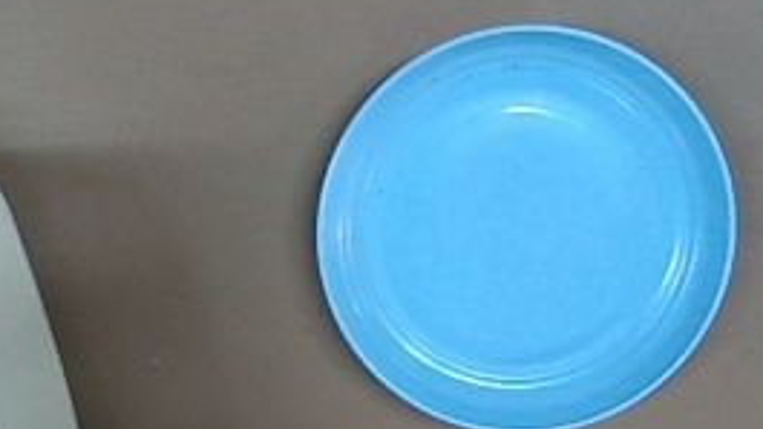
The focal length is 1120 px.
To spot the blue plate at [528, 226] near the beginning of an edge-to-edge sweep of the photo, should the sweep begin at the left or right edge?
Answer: right
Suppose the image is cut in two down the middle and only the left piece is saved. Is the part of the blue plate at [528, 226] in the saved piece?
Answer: no
